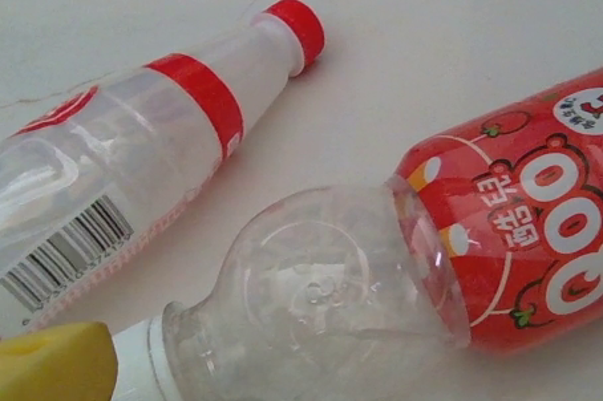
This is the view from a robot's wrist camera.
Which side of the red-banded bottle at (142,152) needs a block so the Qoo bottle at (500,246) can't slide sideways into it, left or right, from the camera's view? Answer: Right.
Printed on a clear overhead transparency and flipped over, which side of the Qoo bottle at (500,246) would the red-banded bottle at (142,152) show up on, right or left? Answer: Right.
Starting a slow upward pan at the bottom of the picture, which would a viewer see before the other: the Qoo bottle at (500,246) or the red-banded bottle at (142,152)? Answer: The Qoo bottle.
